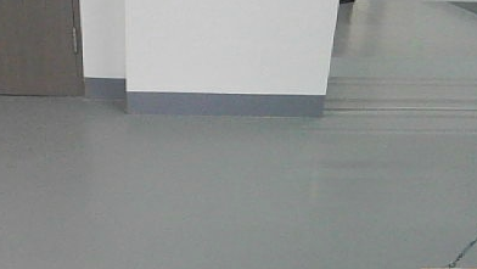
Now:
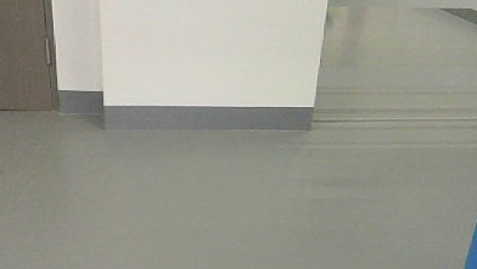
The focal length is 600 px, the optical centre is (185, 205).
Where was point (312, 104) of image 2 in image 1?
[324, 92]
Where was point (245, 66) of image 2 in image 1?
[260, 55]
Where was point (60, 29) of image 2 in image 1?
[87, 20]
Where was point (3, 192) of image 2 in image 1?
[32, 168]
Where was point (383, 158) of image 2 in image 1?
[391, 144]
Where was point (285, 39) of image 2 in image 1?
[299, 30]
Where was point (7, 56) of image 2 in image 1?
[37, 45]
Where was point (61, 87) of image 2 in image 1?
[87, 74]
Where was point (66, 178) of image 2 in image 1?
[90, 156]
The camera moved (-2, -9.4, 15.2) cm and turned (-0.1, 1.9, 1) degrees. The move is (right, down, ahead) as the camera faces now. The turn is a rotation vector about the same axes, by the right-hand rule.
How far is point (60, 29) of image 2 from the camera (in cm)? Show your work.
In image 1: (87, 20)
Lens distortion: small
Without the rotation = (87, 20) rotated by (0.1, -1.9, -1) degrees = (63, 20)
Parallax in y = 20 - 29 = -9 px, too small to triangulate
Estimated depth ≈ 281.4 cm
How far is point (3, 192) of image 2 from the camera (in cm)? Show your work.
In image 1: (32, 168)
Lens distortion: small
Without the rotation = (32, 168) rotated by (0.1, -1.9, -1) degrees = (10, 169)
Parallax in y = 169 - 192 = -23 px
Pixels from centre = 169 - 205 = -36 px
Depth = (focal length × move down - pixels from centre × move ahead) / parallax = (600 × (-9.4) - (-36) × 15.2) / (-23) = (-5640 - (-547.2)) / (-23) = -5092.8 / (-23) = 221.4 cm
